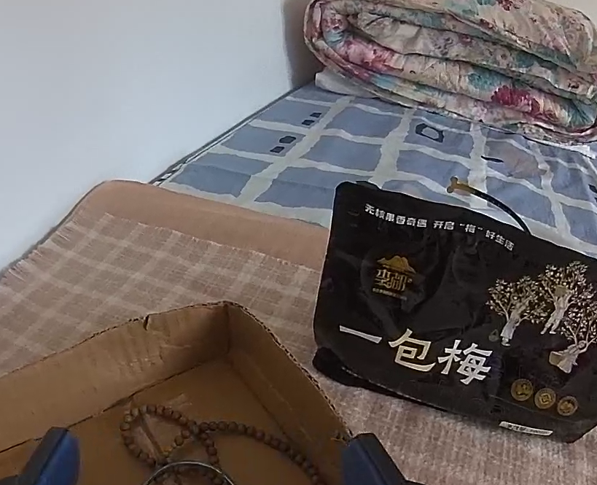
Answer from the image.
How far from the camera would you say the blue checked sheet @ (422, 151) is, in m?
0.758 m
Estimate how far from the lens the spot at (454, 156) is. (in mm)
763 mm
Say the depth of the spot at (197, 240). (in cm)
47.3 cm
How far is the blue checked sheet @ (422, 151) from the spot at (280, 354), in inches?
23.0 in
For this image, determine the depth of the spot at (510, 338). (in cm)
27.7 cm
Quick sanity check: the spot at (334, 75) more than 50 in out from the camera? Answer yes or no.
no
